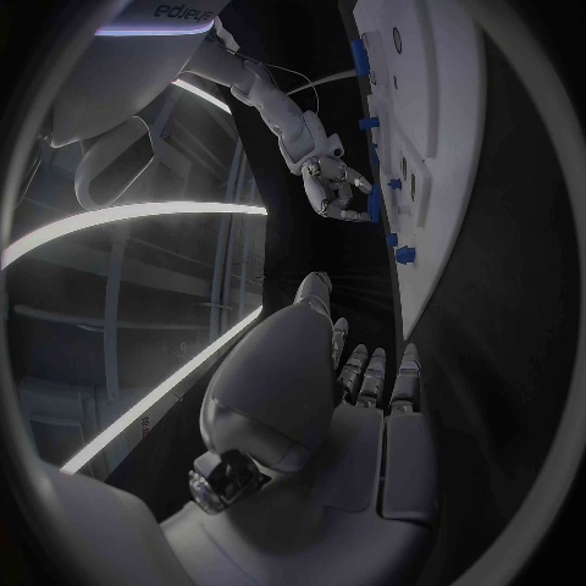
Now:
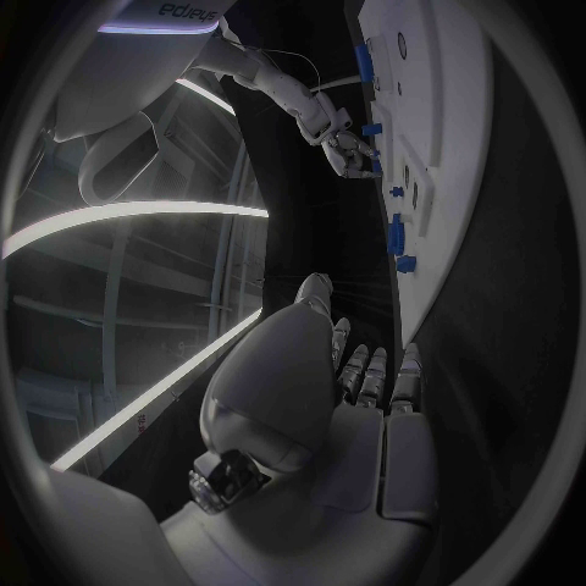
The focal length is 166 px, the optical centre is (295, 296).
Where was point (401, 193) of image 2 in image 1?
[398, 185]
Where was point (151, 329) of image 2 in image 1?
[153, 330]
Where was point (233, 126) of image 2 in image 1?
[229, 124]
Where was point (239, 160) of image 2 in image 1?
[236, 158]
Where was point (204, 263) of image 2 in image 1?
[203, 262]
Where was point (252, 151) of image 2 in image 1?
[248, 149]
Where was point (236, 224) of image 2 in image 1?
[234, 222]
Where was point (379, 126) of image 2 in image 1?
[375, 119]
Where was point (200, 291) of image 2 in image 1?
[200, 291]
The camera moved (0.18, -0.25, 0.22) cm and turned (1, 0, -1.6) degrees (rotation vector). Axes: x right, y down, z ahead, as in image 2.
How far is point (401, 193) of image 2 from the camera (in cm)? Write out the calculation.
Same point in image 1: (398, 185)
Lens distortion: too large to triangulate
Depth ≈ 19.8 cm
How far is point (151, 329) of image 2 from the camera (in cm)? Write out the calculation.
Same point in image 1: (153, 330)
Lens distortion: too large to triangulate
Depth ≈ 154.0 cm
